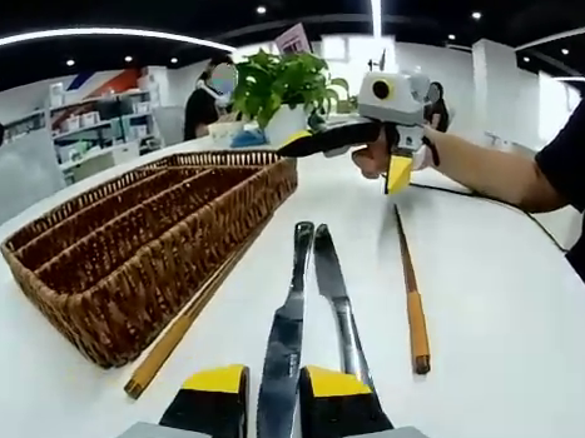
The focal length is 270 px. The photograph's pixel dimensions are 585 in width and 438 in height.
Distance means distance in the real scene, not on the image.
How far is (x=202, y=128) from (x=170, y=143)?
298mm

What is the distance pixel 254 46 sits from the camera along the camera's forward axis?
13.865ft

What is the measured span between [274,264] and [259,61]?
701mm

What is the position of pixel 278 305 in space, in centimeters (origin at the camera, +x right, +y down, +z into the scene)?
(-0.8, 5.5, 16.2)

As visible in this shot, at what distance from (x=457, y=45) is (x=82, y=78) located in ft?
19.861

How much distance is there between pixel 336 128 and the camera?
0.990ft

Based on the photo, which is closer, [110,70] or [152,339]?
[152,339]

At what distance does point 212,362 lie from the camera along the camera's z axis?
4.78 inches

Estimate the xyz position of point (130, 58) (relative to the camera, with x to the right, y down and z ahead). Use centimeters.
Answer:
(-280.3, -296.8, 342.5)

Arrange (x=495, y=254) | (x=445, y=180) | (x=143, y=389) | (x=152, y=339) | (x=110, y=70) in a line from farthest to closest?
1. (x=110, y=70)
2. (x=445, y=180)
3. (x=495, y=254)
4. (x=152, y=339)
5. (x=143, y=389)

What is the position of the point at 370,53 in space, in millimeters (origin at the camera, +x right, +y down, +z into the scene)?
(1373, -2890, 3794)

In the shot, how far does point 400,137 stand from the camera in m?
0.271

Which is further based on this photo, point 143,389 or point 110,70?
point 110,70

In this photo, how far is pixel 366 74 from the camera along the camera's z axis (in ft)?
0.929

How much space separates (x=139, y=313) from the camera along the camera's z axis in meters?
0.125

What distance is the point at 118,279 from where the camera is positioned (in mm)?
111

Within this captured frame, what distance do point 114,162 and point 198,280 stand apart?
2881 millimetres

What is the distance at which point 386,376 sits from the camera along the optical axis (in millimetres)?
107

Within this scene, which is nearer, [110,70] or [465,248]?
[465,248]

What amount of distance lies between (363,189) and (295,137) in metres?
0.130

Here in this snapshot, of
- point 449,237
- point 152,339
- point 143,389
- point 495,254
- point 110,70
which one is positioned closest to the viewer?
point 143,389

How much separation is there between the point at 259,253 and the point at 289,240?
0.032 meters

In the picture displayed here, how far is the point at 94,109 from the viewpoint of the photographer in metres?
2.762
